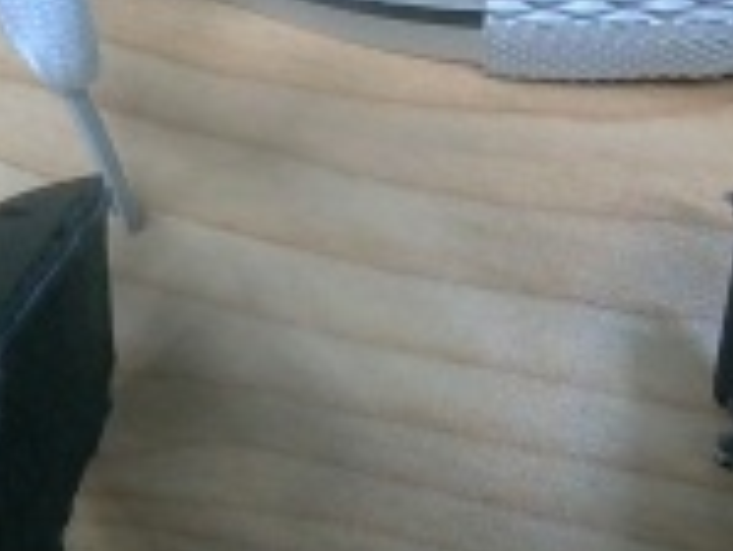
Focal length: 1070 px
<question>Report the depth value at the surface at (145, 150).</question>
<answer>12.0 cm</answer>
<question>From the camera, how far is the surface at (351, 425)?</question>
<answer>10.7 cm</answer>
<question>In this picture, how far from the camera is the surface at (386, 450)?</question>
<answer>10.6 cm</answer>
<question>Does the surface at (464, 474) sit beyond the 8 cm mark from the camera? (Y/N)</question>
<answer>Y</answer>
